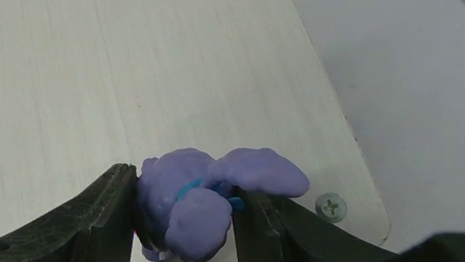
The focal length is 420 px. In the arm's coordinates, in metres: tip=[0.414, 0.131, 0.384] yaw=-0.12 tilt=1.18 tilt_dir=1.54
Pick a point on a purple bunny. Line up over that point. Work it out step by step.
Purple bunny: at (185, 201)
Where the gripper would land: (177, 152)
Gap right in the picture ≈ 0.010 m
Gap up in the picture ≈ -0.019 m
Picture right, in the arm's axes = (cos(yaw), sin(yaw)) = (cos(-0.12), sin(-0.12)) = (0.993, -0.120)
Picture up, in the arm's axes = (-sin(yaw), cos(yaw)) = (0.120, 0.993)
Move = gap right × picture right + gap up × picture up = 0.010 × (0.993, -0.120) + (-0.019) × (0.120, 0.993) = (0.008, -0.020) m
New position = tip + move = (0.414, 0.131) + (0.008, -0.020) = (0.422, 0.111) m
Distance to move = √(0.008² + (-0.020)²) = 0.022 m
Lined up before the move (within 0.02 m)? 0.022 ≥ 0.02, so no
